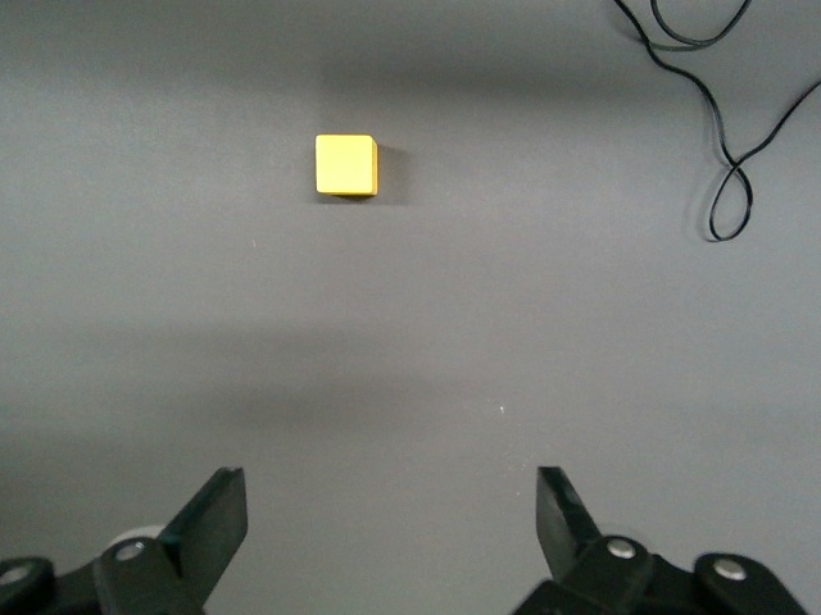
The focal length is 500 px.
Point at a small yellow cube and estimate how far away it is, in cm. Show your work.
Location: (347, 156)
Edge pixels: (316, 165), (376, 165)
Size in pixels = 376 - 316 = 60 px
Actual size ≈ 5.3 cm
Distance from the camera = focal length * actual size / size in pixels = 500 * 5.3 / 60 = 44.2 cm
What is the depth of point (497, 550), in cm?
56.4
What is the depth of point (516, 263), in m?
0.50
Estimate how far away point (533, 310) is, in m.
0.51
